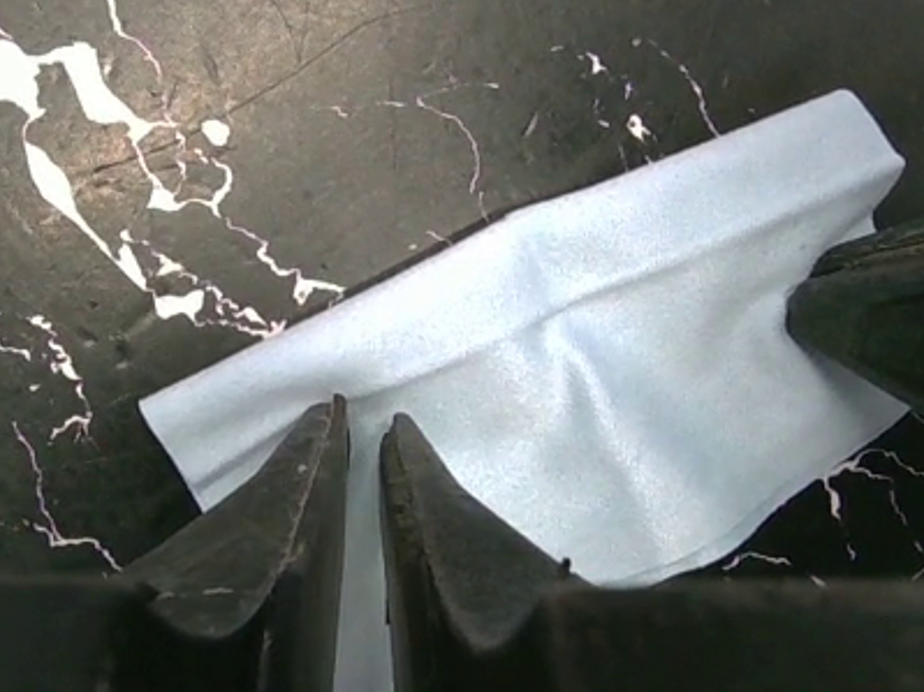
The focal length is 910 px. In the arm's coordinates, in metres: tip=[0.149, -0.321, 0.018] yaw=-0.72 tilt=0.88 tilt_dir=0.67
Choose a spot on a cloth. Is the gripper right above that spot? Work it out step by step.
Cloth: pixel (596, 359)
Where the gripper would land: (357, 432)
Error right in the image ≈ 0.040 m
Error up in the image ≈ 0.012 m
Image right, in the arm's axes = (cos(yaw), sin(yaw)) = (cos(-0.72), sin(-0.72)) = (0.752, -0.659)
Image up, in the arm's axes = (-sin(yaw), cos(yaw)) = (0.659, 0.752)
Move = error right * image right + error up * image up = 0.040 * (0.752, -0.659) + 0.012 * (0.659, 0.752) = (0.038, -0.017) m
Goal = tip + move = (0.149, -0.321) + (0.038, -0.017) = (0.187, -0.338) m
Distance to move = sqrt(0.038^2 + (-0.017)^2) = 0.042 m
Lined up (within 0.02 m)? 0.042 >= 0.02, so no
